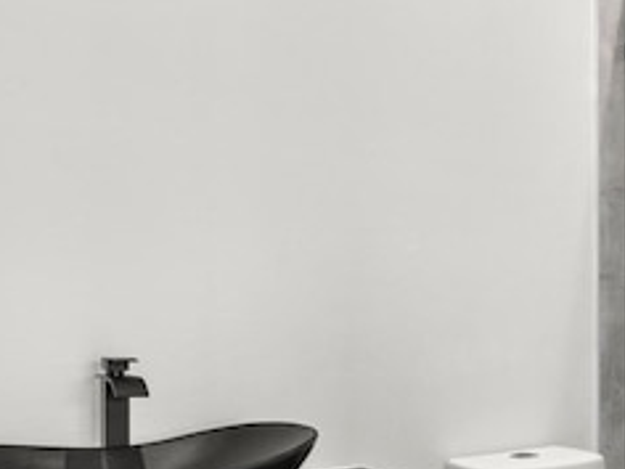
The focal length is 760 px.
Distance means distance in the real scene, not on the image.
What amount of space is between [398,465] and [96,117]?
1089 millimetres

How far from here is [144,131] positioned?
1.68 m

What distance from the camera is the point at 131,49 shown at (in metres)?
1.69

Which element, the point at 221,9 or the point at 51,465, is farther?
the point at 221,9

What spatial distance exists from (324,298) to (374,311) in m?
0.15

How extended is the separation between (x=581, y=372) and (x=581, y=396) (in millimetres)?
74

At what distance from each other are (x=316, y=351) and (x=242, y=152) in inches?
19.5

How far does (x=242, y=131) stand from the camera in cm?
179

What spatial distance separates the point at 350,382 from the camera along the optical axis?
187cm

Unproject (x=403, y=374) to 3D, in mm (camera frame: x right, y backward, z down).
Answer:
(243, -1942, 371)

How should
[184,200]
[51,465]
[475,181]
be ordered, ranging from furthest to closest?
[475,181]
[184,200]
[51,465]

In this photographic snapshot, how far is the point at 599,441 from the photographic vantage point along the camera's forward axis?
226cm

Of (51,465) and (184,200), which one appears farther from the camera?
(184,200)

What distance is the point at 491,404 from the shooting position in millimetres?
2068

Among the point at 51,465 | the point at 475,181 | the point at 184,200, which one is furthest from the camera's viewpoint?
the point at 475,181

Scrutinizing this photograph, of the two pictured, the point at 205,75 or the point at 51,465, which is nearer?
the point at 51,465

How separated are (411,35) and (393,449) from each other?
42.4 inches

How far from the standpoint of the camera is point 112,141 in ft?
5.41

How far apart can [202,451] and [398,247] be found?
0.74 metres

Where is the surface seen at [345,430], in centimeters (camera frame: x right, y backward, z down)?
(9, -184, 49)

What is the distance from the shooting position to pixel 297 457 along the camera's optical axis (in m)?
1.29

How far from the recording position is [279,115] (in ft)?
6.03

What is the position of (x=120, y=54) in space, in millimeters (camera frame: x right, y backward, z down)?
(-387, -1682, -361)
